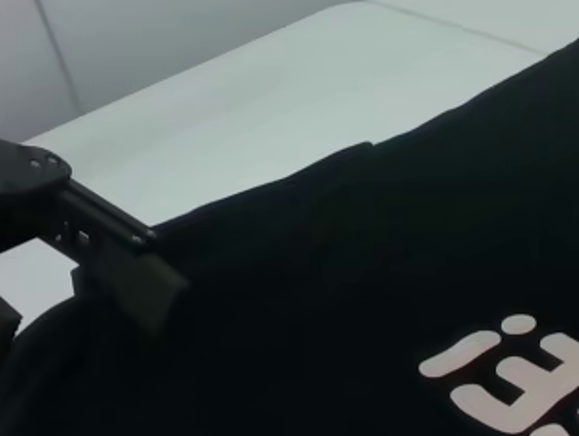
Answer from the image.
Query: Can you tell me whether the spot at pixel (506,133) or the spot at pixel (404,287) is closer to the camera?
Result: The spot at pixel (404,287)
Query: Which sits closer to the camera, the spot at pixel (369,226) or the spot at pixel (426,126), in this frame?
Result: The spot at pixel (369,226)
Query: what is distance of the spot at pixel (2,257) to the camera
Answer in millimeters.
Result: 614 millimeters
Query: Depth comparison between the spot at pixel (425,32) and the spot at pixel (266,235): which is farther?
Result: The spot at pixel (425,32)
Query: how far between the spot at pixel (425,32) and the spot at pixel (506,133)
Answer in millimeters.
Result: 183 millimeters
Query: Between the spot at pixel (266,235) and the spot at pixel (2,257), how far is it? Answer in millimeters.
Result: 163 millimeters
